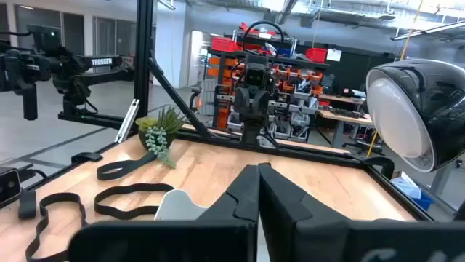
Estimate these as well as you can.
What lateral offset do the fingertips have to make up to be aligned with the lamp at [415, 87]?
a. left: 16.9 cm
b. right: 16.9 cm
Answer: b. right: 16.9 cm
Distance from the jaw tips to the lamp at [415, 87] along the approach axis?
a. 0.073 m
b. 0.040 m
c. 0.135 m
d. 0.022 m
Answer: c. 0.135 m
